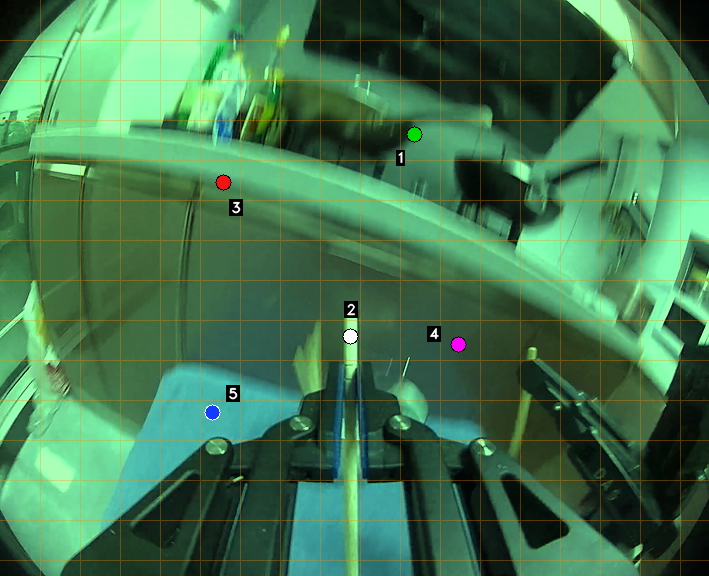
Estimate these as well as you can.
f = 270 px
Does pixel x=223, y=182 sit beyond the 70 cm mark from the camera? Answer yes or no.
no
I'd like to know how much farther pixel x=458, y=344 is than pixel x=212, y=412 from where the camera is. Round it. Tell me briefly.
The distance from the camera to pixel x=458, y=344 exceeds that to pixel x=212, y=412 by 6 cm.
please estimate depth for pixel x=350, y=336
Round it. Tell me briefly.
In camera coordinates, pixel x=350, y=336 has a depth of 13 cm.
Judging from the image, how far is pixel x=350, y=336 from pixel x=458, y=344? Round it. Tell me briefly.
The straight-line distance between pixel x=350, y=336 and pixel x=458, y=344 is 32 cm.
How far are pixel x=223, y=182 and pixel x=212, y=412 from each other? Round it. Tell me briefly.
The straight-line distance between pixel x=223, y=182 and pixel x=212, y=412 is 31 cm.
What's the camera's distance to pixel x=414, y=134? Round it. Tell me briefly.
The camera is separated from pixel x=414, y=134 by 49 cm.
